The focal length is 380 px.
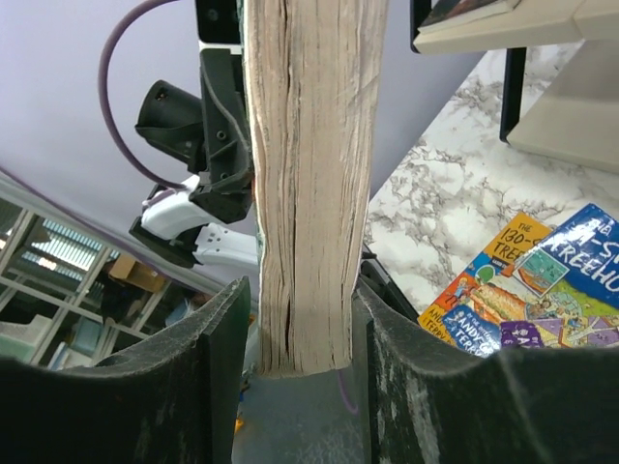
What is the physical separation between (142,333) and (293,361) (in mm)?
2705

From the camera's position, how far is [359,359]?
10.1cm

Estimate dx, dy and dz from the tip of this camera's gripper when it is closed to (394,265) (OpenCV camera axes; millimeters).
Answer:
(150, 35, 523)

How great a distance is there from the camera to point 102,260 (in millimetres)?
2257

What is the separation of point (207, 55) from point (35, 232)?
269.5 centimetres

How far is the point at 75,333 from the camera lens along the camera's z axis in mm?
2418

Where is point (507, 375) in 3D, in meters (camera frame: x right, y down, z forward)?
(0.017, 0.012, 0.032)

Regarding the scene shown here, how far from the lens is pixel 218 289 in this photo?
0.877 m

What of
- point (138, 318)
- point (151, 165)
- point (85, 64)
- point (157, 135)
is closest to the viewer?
point (157, 135)

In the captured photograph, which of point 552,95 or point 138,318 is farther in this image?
point 138,318

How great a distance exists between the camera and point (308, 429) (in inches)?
25.01

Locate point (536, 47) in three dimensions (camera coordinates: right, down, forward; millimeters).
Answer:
(384, -321, 642)

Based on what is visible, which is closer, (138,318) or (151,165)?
(151,165)

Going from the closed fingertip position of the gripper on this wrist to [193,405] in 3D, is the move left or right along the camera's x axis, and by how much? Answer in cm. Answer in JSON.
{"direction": "left", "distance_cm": 1.8}

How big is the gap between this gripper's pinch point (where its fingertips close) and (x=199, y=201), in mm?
317

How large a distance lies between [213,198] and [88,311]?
7.983 ft

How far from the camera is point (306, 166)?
116 mm

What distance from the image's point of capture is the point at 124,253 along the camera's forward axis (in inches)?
30.85

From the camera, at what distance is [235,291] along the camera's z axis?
0.407 ft

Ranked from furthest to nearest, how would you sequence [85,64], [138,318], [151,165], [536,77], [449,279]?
1. [138,318]
2. [151,165]
3. [85,64]
4. [536,77]
5. [449,279]

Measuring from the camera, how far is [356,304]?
11.5 centimetres

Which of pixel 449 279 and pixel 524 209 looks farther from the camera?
pixel 449 279

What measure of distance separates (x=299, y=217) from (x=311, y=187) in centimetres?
1.0

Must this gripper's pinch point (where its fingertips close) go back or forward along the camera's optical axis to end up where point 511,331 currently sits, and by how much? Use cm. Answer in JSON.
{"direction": "forward", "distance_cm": 21.5}

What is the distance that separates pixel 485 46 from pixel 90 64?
643mm

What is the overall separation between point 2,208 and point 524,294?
265.7cm

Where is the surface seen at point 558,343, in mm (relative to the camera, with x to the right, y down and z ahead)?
(220, 97, 334)
